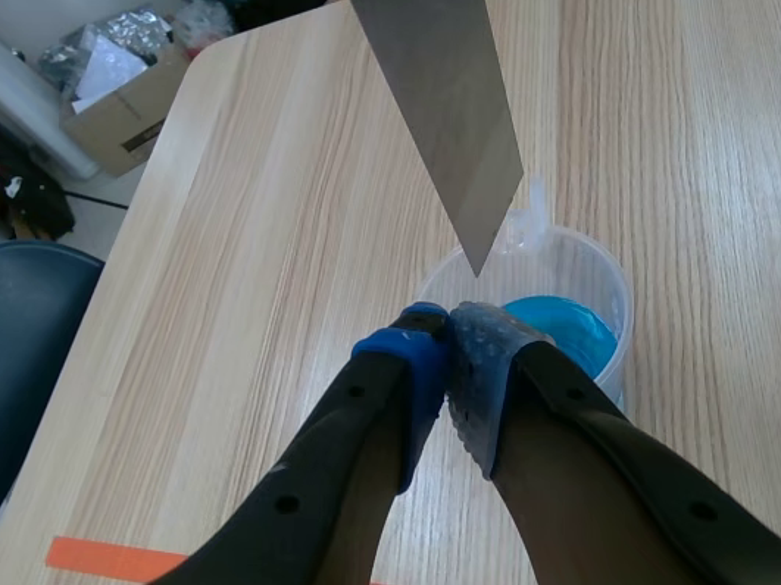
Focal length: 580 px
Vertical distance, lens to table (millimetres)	295
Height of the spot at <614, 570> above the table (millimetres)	209
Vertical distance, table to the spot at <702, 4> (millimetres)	0
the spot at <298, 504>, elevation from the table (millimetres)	234
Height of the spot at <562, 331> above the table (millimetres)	36
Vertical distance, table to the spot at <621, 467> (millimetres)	216
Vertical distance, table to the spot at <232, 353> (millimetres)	0
